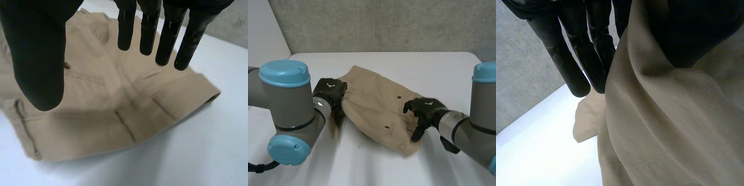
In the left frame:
Which object has the greater depth, the shorts at (97, 108) or the spot at (193, 156)? the shorts at (97, 108)
Given the spot at (147, 129) and the spot at (77, 178), return the one closer to the camera. the spot at (77, 178)
What's the distance between the shorts at (97, 108) and the spot at (147, 129)? 0.079 meters
the camera and the spot at (76, 166) more than 0.07 meters apart? Reply YES or NO. YES
